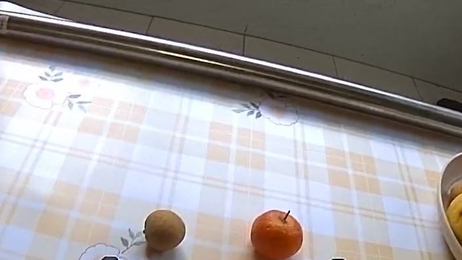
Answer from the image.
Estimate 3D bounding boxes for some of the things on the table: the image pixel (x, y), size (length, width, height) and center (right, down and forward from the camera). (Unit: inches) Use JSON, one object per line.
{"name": "brown round fruit", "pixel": [164, 230], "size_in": [0.9, 0.8, 0.9], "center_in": [-1.7, 2.7, 12.2]}

